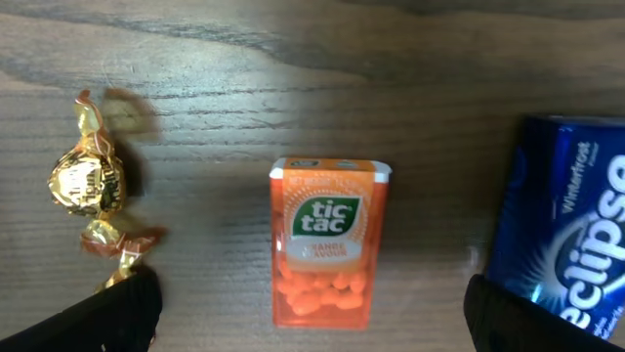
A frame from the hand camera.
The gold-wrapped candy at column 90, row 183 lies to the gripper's left.
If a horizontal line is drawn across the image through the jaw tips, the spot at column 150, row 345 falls below it.
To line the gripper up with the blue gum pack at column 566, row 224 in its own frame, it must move 0.02 metres up.
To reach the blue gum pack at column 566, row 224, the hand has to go right.
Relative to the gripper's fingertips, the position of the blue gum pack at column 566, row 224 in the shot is higher.
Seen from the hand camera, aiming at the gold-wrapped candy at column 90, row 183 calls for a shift up.
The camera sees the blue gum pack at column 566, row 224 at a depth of 0.09 metres.
